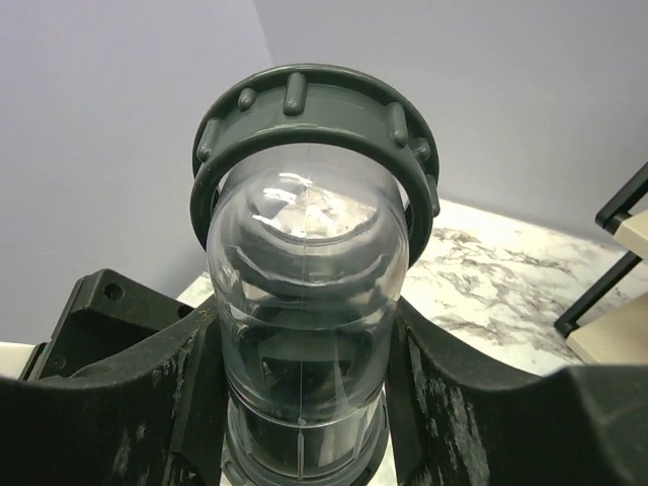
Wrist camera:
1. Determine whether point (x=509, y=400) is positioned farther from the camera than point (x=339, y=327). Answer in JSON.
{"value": false}
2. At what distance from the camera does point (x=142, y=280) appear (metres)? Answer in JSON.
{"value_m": 0.712}
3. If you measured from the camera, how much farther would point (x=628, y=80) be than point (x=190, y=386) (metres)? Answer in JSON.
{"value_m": 0.399}
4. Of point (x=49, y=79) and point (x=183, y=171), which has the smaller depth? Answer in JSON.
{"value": "point (x=49, y=79)"}
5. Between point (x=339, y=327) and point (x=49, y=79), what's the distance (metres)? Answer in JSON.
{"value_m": 0.599}
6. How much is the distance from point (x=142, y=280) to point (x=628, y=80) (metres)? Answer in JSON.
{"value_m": 0.788}
